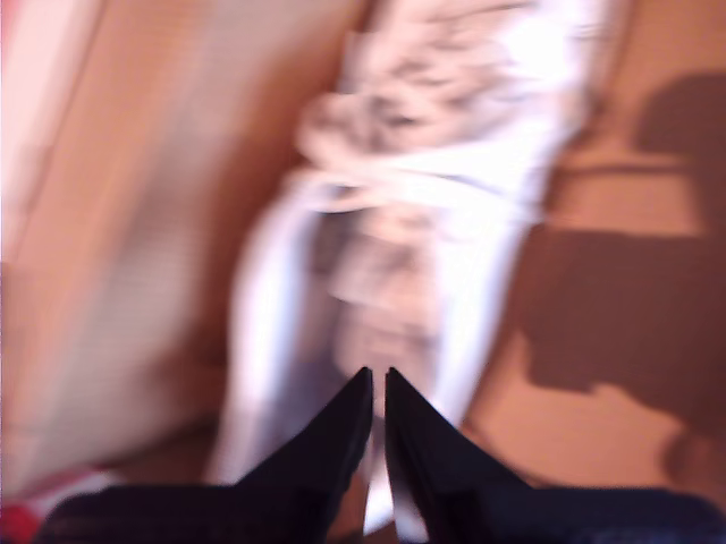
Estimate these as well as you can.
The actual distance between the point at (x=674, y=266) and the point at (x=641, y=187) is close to 3.5 cm.
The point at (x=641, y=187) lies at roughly 21.5 cm from the camera.
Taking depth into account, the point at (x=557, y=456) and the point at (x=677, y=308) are 7.9 cm apart.
